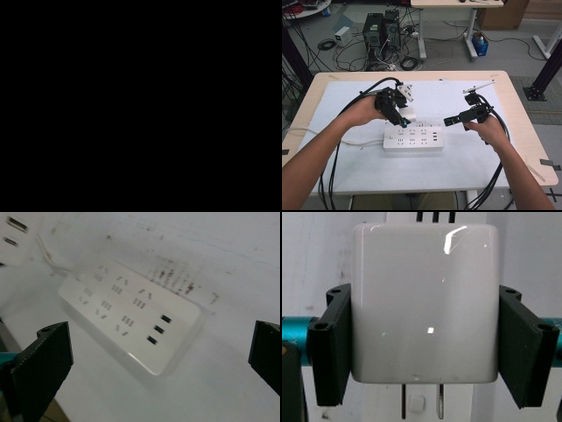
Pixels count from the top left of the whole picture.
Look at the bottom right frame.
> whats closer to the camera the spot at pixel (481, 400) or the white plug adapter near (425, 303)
The white plug adapter near (425, 303)
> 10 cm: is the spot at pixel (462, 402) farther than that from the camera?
Yep
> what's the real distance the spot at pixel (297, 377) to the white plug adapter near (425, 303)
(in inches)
Approx. 1.6 in
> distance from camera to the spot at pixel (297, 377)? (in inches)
Approx. 2.4 in
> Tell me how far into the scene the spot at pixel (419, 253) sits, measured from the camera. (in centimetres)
Approx. 8.0 cm
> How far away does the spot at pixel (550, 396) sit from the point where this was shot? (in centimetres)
Approx. 24.7 cm
